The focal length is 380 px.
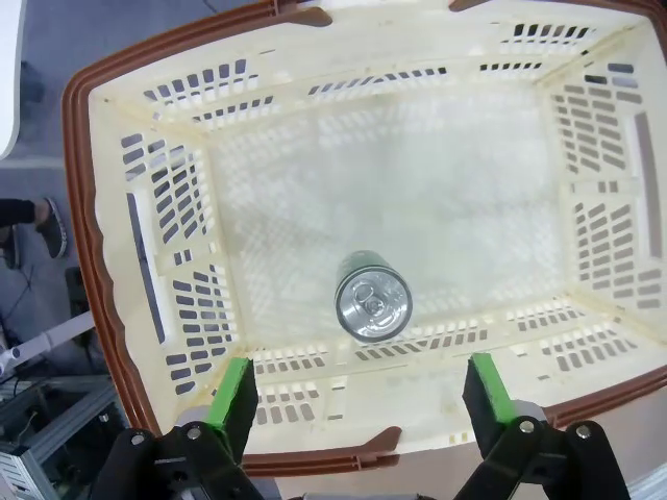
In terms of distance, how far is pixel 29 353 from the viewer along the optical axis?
0.80 metres

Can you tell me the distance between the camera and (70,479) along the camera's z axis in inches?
47.81

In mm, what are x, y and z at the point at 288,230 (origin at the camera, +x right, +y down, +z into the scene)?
(-44, -26, 371)

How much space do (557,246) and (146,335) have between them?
1.264 feet

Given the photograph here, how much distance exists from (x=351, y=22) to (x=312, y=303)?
268 millimetres

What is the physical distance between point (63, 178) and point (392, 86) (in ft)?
4.93

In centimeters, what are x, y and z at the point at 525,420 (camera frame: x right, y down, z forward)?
(5.4, 4.6, 9.0)

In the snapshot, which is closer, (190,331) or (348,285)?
(348,285)

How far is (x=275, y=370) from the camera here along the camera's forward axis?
32.5 centimetres

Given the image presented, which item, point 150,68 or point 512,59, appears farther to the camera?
point 512,59

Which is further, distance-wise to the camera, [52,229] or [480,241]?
[52,229]

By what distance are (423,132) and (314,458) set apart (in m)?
0.30

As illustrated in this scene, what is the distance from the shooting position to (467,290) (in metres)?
0.37

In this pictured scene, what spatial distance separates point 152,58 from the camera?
166 millimetres

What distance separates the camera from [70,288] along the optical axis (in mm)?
1312

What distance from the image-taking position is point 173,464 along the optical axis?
0.271 ft

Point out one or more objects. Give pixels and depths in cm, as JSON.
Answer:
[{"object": "large cream-white plastic shopping basket", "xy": [82, 261], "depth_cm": 17.9}]

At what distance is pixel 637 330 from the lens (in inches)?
9.08
